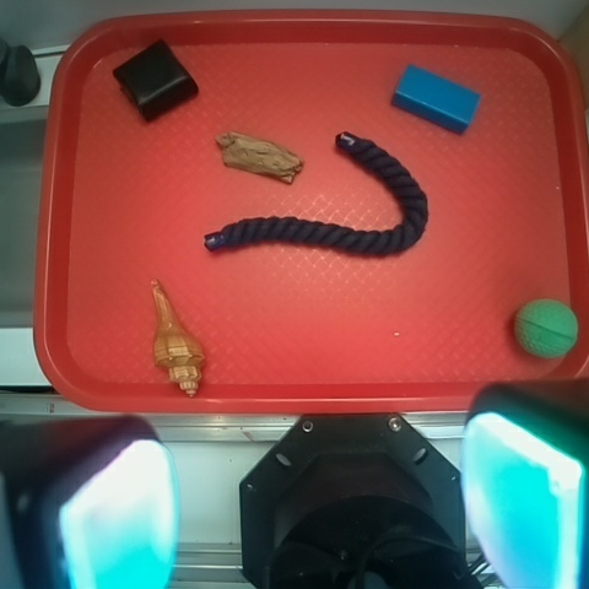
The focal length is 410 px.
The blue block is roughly 3.5 cm across.
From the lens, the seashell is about 27.7 cm away.
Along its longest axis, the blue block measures 6.2 cm.
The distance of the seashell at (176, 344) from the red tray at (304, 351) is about 9.0 cm.
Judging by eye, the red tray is 29.6 cm from the camera.
